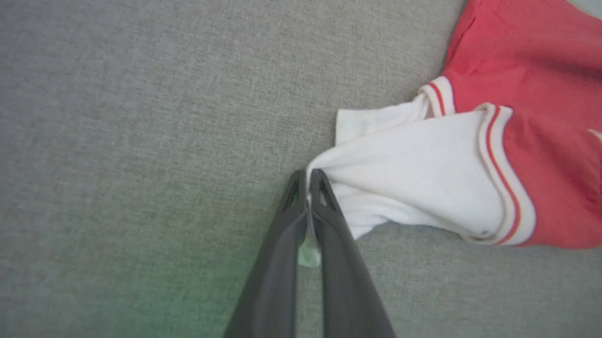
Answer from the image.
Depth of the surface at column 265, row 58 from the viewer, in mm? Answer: 118 millimetres
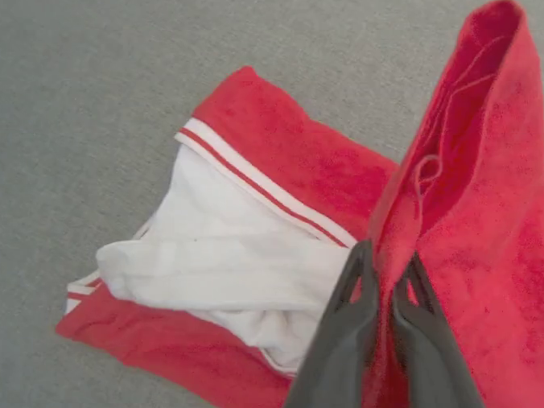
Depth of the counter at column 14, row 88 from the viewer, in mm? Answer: 289 millimetres
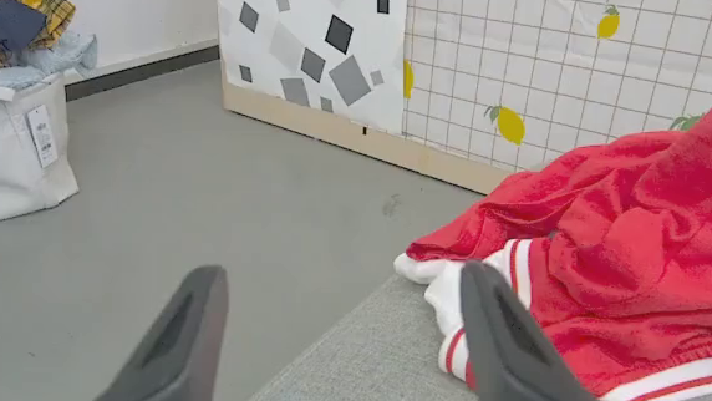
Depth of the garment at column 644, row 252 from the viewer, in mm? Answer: 292 millimetres
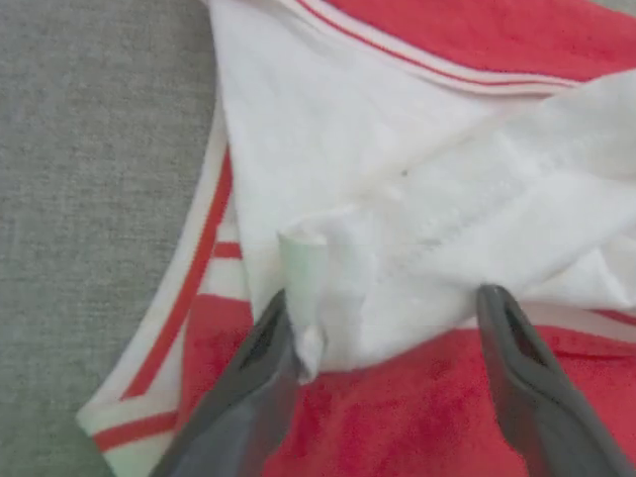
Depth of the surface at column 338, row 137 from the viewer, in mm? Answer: 129 millimetres
